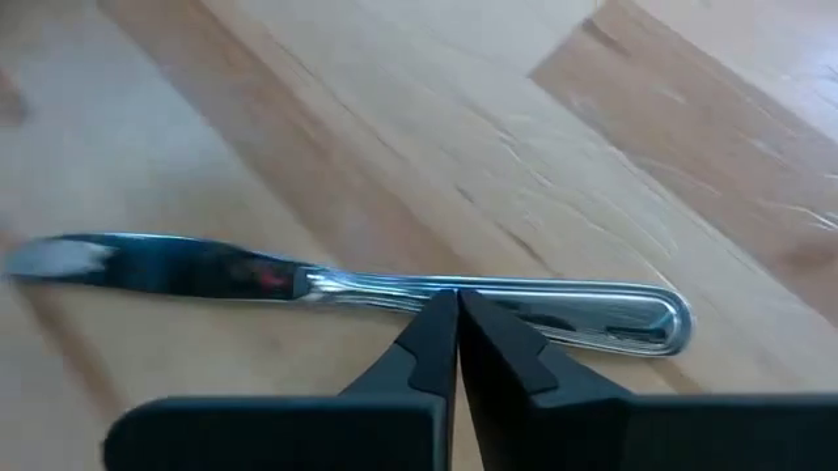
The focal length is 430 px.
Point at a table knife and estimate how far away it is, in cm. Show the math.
Location: (355, 287)
Endpoints: (17, 251), (691, 326)
Size in the image = √((691 − 17)² + (326 − 251)²) = 678 px
Real size ≈ 22.1 cm
Depth = focal length × real size / size in the image = 430 × 22.1 / 678 = 14.0 cm
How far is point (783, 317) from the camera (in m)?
0.118
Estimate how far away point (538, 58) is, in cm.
14.1
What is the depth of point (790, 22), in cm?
13.4
